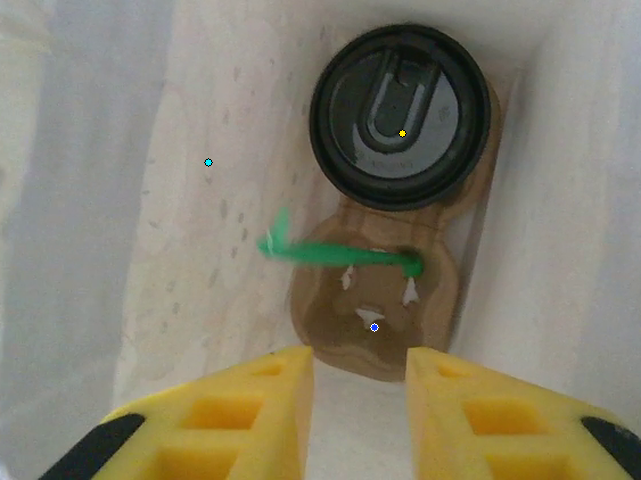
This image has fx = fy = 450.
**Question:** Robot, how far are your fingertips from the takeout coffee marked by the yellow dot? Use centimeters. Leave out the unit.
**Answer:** 13

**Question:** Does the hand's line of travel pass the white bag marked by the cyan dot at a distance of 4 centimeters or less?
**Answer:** No.

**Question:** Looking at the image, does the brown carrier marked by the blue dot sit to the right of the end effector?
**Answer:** Yes.

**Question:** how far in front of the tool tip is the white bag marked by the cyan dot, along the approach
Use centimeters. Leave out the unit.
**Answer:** 8

